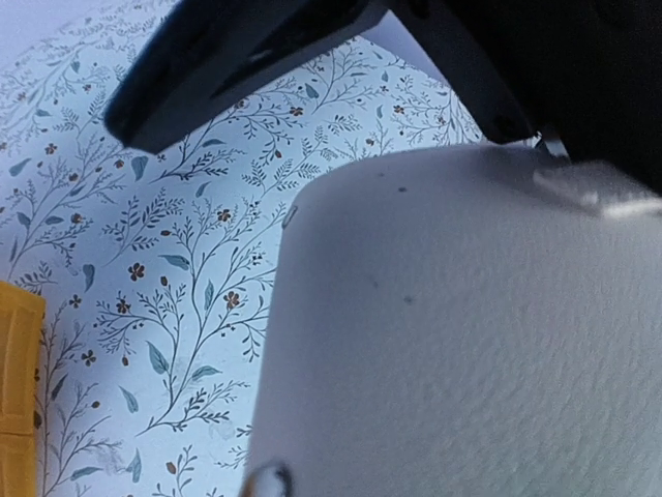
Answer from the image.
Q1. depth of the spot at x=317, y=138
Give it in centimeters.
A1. roughly 42 centimeters

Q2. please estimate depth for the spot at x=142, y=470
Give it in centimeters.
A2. roughly 23 centimeters

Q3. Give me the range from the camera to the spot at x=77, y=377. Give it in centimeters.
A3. roughly 24 centimeters

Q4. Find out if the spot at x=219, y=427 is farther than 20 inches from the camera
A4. no

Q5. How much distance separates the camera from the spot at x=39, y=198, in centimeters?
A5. roughly 29 centimeters

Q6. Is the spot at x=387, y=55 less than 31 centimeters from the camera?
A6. no

